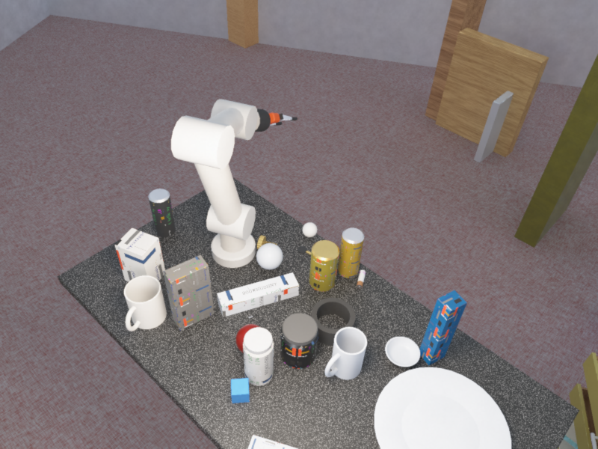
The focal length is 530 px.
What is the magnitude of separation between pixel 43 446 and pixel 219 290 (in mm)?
1133

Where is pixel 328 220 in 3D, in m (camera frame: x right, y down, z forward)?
(0.156, -0.022, 2.805)

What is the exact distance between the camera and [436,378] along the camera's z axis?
3.734 ft

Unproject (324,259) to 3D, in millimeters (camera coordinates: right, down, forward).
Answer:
(58, 80, 1227)

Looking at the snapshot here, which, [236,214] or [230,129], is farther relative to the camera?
[236,214]

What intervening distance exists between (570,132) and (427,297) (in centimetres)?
94.7

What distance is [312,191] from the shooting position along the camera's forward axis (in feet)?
9.745

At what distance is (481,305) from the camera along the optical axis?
2437mm

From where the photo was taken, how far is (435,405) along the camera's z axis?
1.102 m

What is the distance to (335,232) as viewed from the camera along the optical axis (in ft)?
8.998

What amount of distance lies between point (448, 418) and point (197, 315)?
58.4 cm

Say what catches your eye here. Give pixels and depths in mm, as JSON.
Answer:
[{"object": "mug", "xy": [345, 361], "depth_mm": 1092}, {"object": "box", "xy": [258, 294], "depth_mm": 1246}]

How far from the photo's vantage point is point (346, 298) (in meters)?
1.298

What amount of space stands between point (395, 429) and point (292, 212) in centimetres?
185.4

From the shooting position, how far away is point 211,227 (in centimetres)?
128.5

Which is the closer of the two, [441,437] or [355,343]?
[441,437]

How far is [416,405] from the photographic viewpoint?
110.0cm

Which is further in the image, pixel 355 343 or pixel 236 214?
pixel 236 214
